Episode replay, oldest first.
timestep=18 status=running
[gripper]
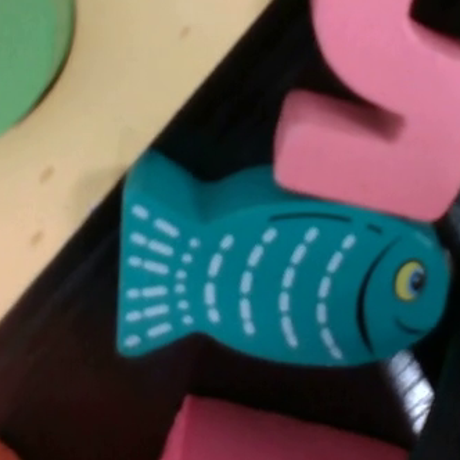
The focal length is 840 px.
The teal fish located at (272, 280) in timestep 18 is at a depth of 95 mm.
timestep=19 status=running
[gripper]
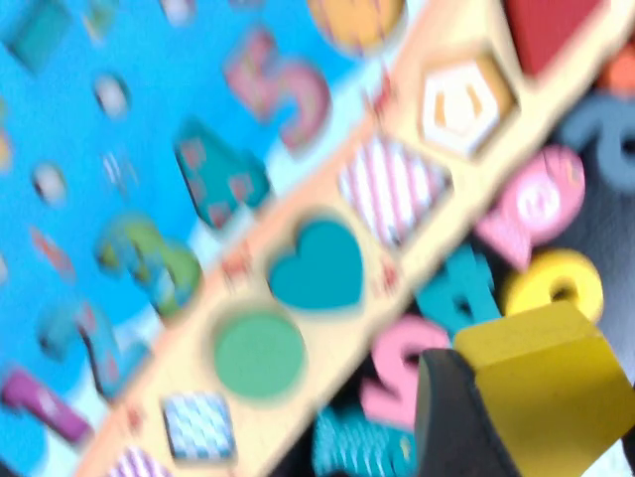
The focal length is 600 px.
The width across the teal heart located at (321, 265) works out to 32 mm.
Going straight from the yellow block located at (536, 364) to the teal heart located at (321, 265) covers 115 mm.
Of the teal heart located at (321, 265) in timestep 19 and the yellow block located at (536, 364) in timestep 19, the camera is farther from the teal heart.
